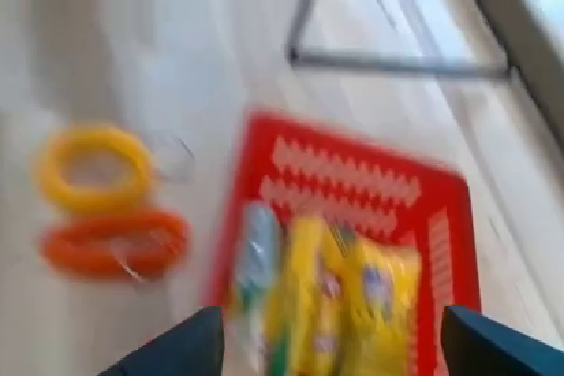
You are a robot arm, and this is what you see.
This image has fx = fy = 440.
The vertical direction in the picture that takes the red plastic basket seen at (307, 170) to the orange coil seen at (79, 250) is down.
Left/right direction to push the orange coil to the red plastic basket seen at (307, 170): right.
